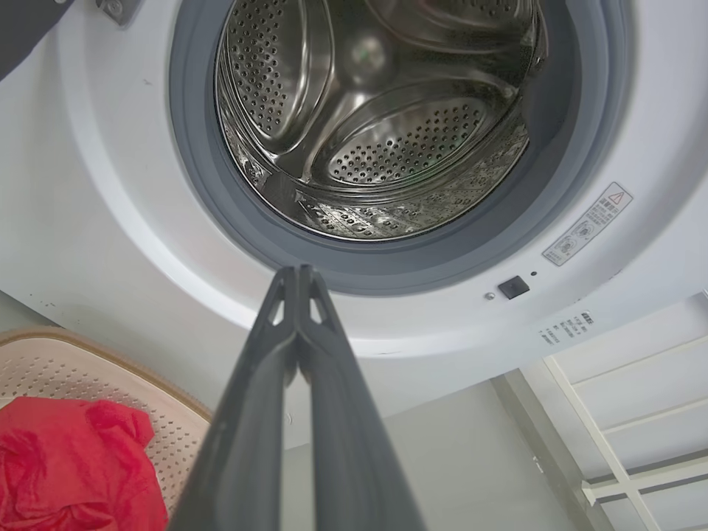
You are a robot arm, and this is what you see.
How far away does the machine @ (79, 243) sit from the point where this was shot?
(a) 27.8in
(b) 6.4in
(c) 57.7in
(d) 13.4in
(d)
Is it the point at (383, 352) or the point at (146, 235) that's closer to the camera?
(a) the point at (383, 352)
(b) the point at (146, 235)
(b)
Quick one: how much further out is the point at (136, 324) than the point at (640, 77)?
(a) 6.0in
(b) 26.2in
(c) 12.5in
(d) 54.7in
(a)
